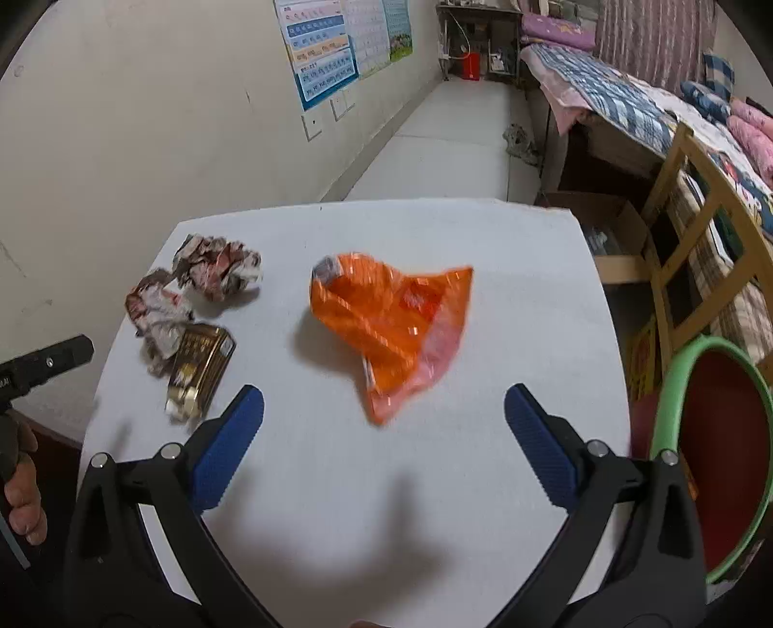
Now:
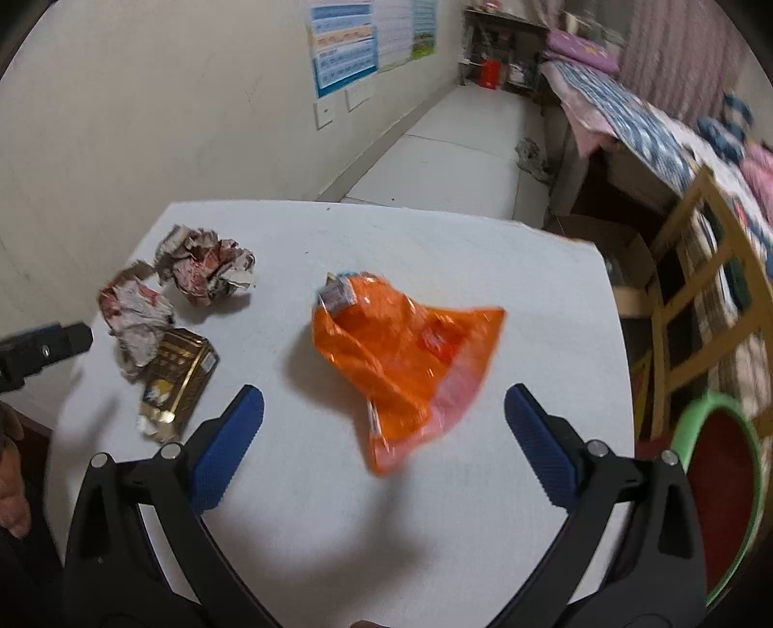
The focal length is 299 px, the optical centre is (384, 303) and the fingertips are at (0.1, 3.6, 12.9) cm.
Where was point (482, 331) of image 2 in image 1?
[455, 289]
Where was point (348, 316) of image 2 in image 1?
[338, 286]
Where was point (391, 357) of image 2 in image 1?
[377, 316]
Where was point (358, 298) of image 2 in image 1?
[344, 270]
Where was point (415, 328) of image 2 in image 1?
[395, 290]
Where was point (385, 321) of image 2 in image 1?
[368, 286]
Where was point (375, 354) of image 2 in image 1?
[363, 314]
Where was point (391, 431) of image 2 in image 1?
[384, 382]
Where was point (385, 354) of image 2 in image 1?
[372, 314]
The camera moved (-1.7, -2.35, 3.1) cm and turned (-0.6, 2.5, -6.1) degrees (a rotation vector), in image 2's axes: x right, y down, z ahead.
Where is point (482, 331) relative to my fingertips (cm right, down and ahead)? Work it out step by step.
Same point in image 1: (455, 289)
Lens distortion: small
Corrected for the turn = (455, 289) rotated by (0.6, -2.5, 6.1) degrees = (443, 293)
Parallax in x = 443 − 482 = -39 px
Pixels from centre = 443 − 384 = 59 px
Depth = (focal length × move right − pixels from centre × move ahead) / parallax = (299 × (-1.7) − 59 × 3.1) / (-39) = (-508.3 − 182.9) / (-39) = -691.2 / (-39) = 17.7 cm
Right of the camera ≈ 6.0 cm
Down from the camera ≈ 1.7 cm
Offset = (right, down, depth) − fingertips = (6.0, 1.7, 17.7) − (0.1, 3.6, 12.9) = (5.9, -1.9, 4.8) cm
Between the fingers? no
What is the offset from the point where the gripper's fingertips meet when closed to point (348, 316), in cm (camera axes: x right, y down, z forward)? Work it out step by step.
Same point in image 1: (338, 286)
Lens distortion: small
Corrected for the turn = (338, 286) rotated by (0.6, -2.5, 6.1) degrees = (327, 277)
Parallax in y = 277 − 316 = -39 px
Pixels from centre = 277 − 303 = -26 px
Depth = (focal length × move down − pixels from centre × move ahead) / parallax = (299 × (-2.35) − (-26) × 3.1) / (-39) = (-702.65 − (-80.6)) / (-39) = -622.05 / (-39) = 15.9 cm
Right of the camera = (x − centre x) × depth / focal length = (348 − 384) × 15.9 / 299 = -1.9 cm
Down from the camera = (y − centre y) × depth / focal length = (316 − 303) × 15.9 / 299 = 0.7 cm
Offset = (right, down, depth) − fingertips = (-1.9, 0.7, 15.9) − (0.1, 3.6, 12.9) = (-2.0, -2.9, 3.0) cm
Between the fingers? no
